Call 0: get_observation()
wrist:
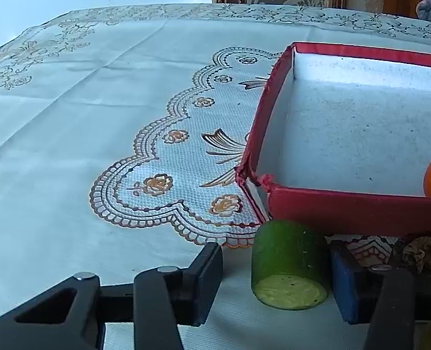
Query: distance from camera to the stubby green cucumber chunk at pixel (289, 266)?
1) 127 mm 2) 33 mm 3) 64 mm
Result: 1) 127 mm
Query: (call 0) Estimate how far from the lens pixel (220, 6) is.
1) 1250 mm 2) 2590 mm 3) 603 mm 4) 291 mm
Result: 3) 603 mm
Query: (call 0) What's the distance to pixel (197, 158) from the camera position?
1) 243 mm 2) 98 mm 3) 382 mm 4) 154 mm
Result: 1) 243 mm
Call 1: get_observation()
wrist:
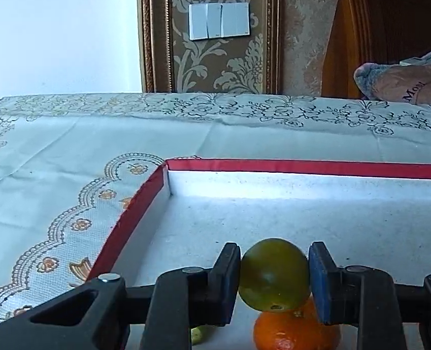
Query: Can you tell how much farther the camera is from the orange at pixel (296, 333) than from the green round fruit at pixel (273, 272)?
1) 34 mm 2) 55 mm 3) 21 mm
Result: 1) 34 mm
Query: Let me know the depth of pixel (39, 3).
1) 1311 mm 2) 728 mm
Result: 2) 728 mm
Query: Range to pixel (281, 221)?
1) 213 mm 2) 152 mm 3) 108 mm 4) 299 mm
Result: 4) 299 mm
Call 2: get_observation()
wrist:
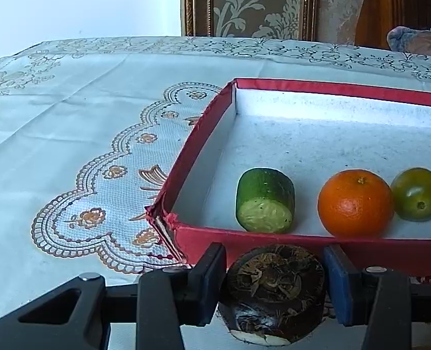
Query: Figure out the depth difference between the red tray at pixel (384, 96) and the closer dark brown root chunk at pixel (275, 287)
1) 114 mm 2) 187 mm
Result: 2) 187 mm
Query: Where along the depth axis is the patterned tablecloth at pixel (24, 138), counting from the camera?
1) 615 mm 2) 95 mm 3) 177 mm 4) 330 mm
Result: 4) 330 mm
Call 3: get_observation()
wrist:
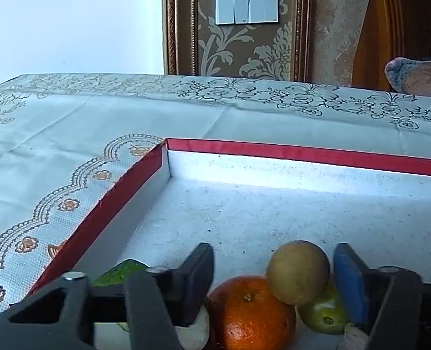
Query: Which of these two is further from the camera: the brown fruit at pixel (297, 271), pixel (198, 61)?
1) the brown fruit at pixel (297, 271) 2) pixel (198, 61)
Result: 2) pixel (198, 61)
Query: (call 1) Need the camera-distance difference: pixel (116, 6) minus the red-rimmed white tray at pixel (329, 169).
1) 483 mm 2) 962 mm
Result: 1) 483 mm
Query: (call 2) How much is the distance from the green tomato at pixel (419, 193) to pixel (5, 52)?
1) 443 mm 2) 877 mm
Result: 2) 877 mm
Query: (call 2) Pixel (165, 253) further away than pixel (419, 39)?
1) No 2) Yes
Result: 1) No
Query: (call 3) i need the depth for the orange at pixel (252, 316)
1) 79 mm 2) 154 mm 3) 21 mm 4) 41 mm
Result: 2) 154 mm
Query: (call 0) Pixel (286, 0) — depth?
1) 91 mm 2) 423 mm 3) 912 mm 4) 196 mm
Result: 3) 912 mm
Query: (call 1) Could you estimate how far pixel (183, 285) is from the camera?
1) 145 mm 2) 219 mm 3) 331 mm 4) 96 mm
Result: 4) 96 mm
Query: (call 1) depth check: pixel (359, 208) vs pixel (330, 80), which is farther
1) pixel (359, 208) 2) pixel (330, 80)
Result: 2) pixel (330, 80)
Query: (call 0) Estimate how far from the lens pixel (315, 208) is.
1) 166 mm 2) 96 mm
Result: 1) 166 mm
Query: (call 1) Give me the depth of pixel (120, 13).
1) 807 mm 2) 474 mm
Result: 1) 807 mm
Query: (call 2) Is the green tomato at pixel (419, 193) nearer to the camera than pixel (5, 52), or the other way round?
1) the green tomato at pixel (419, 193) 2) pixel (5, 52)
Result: 1) the green tomato at pixel (419, 193)
